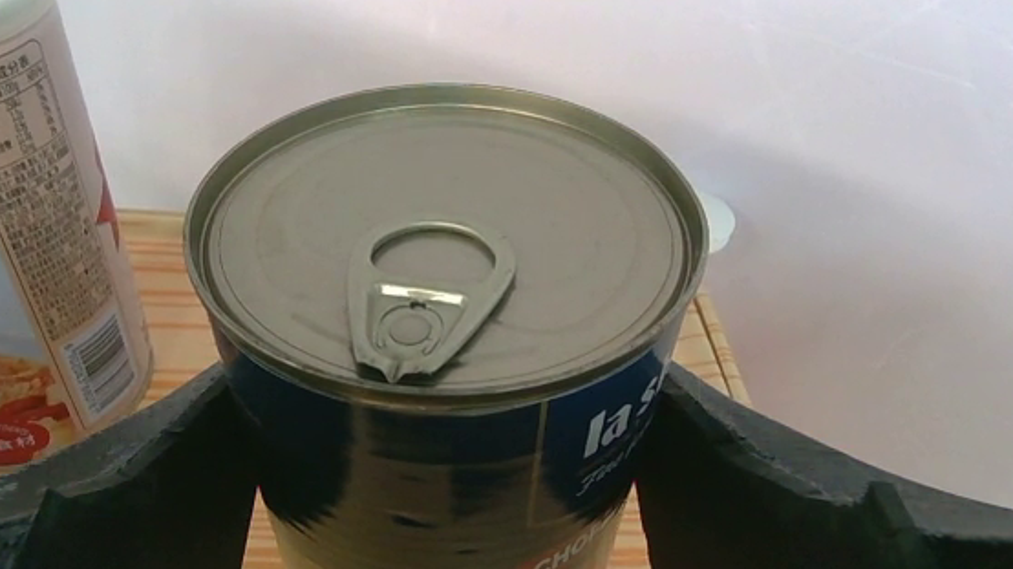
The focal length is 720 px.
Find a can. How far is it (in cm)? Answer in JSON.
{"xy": [445, 275], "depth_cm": 9.2}
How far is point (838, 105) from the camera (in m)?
0.23
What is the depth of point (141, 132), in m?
0.46
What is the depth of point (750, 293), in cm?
29.2
